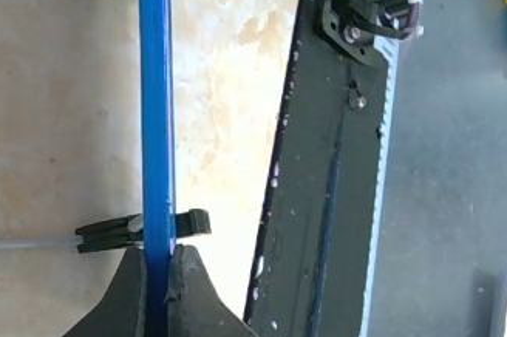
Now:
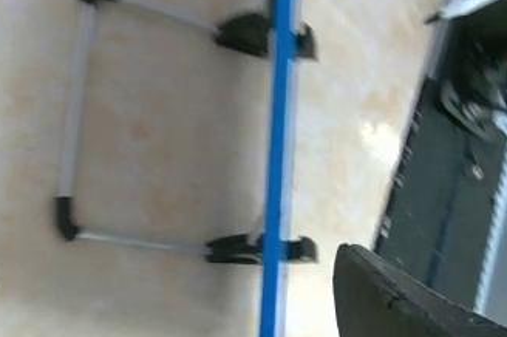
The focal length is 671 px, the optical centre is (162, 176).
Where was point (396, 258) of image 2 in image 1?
[289, 210]
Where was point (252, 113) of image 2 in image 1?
[117, 59]
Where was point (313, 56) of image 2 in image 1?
out of view
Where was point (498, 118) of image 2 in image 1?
[377, 40]
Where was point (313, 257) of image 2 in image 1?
[205, 227]
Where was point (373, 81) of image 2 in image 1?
[249, 8]
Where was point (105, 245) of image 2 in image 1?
out of view
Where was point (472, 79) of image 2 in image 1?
out of view
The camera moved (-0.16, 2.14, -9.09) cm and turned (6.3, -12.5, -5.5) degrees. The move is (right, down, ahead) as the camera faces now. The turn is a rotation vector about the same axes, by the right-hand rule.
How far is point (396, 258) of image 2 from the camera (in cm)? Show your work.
Same point in image 1: (289, 210)
Lens distortion: small
With the camera's turn undone = (289, 210) rotated by (-6.3, 12.5, 5.5) degrees = (445, 310)
Disparity in y = 310 - 258 = 52 px
Pixels from centre = 310 - 176 = 134 px
Depth = (focal length · move down - pixels from centre · move ahead) / disparity = (671 · 2.14 - 134 · (-9.09)) / 52 = (1435.94 - (-1218.06)) / 52 = 2654 / 52 = 51.0 cm
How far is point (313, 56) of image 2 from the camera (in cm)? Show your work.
Same point in image 1: out of view, so can't triangulate
Estimated depth ≈ 47.1 cm
